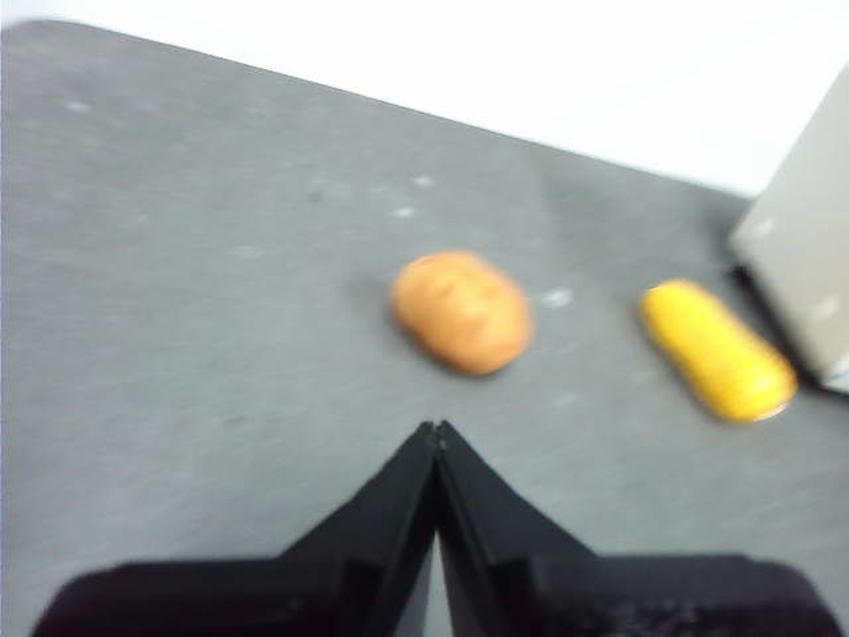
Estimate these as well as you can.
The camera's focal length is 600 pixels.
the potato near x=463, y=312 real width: 9 centimeters
